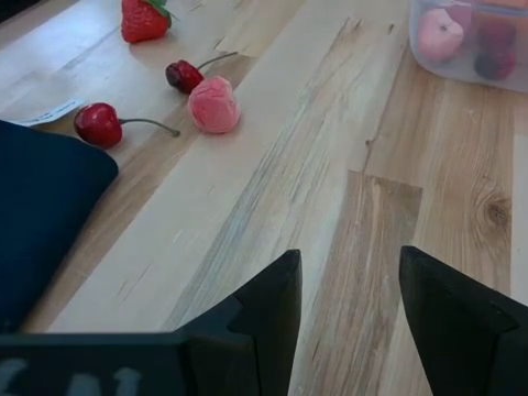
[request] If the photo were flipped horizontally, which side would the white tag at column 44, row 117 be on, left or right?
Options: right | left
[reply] right
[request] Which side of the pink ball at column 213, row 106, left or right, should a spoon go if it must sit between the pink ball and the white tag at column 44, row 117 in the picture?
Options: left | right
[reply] left
